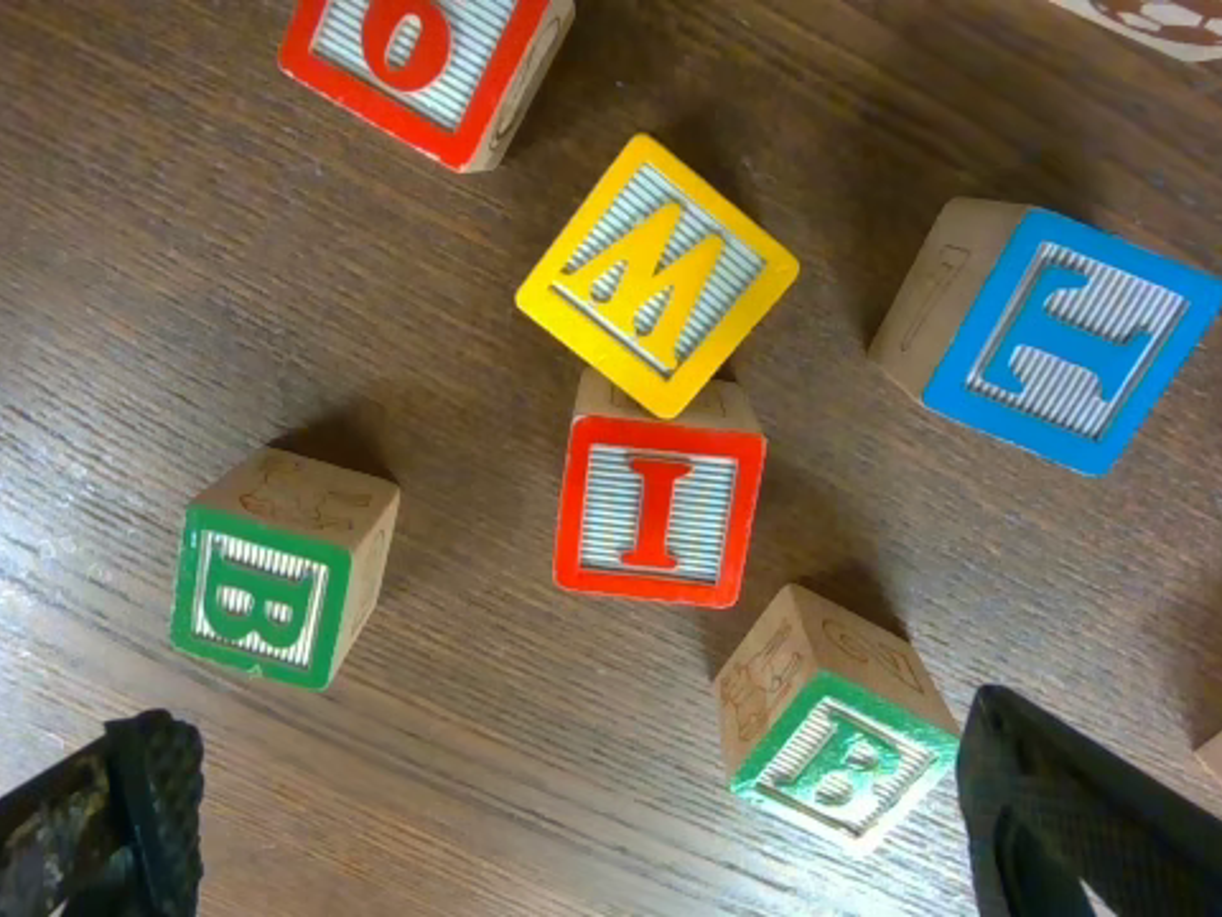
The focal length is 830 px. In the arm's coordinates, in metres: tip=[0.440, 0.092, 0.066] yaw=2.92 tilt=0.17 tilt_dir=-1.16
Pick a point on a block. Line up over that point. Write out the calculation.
Block: at (1047, 322)
Where the gripper would land: (575, 587)
Error right in the picture ~ 0.065 m
Error up in the picture ~ 0.045 m
Picture right, in the arm's axes = (cos(yaw), sin(yaw)) = (cos(2.92), sin(2.92)) = (-0.976, 0.220)
Picture up, in the arm's axes = (-sin(yaw), cos(yaw)) = (-0.220, -0.976)
Move = error right * picture right + error up * picture up = 0.065 * (-0.976, 0.220) + 0.045 * (-0.220, -0.976) = (-0.073, -0.030) m
New position = tip + move = (0.440, 0.092) + (-0.073, -0.030) = (0.367, 0.062) m
Distance to move = sqrt((-0.073)**2 + (-0.030)**2) = 0.079 m
Lined up before the move (within 0.02 m)? 0.079 >= 0.02, so no
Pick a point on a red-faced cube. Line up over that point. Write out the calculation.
Red-faced cube: at (663, 475)
Where the gripper would land: (575, 587)
Error right in the picture ~ 0.013 m
Error up in the picture ~ 0.020 m
Picture right, in the arm's axes = (cos(yaw), sin(yaw)) = (cos(2.92), sin(2.92)) = (-0.976, 0.220)
Picture up, in the arm's axes = (-sin(yaw), cos(yaw)) = (-0.220, -0.976)
Move = error right * picture right + error up * picture up = 0.013 * (-0.976, 0.220) + 0.020 * (-0.220, -0.976) = (-0.017, -0.017) m
New position = tip + move = (0.440, 0.092) + (-0.017, -0.017) = (0.423, 0.075) m
Distance to move = sqrt((-0.017)**2 + (-0.017)**2) = 0.024 m
Lined up before the move (within 0.02 m)? 0.024 >= 0.02, so no
